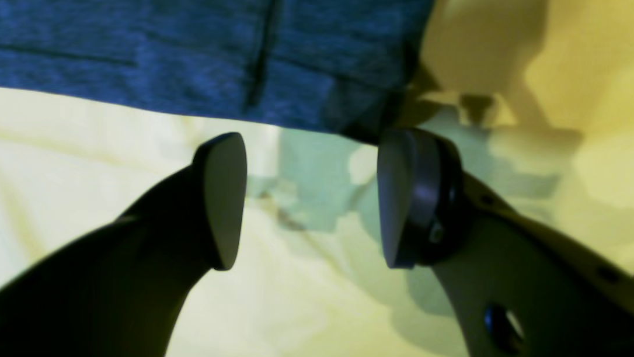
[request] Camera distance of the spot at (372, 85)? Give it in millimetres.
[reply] 117 millimeters.
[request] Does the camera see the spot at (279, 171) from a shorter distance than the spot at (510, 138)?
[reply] No.
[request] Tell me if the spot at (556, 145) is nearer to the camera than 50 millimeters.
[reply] No.
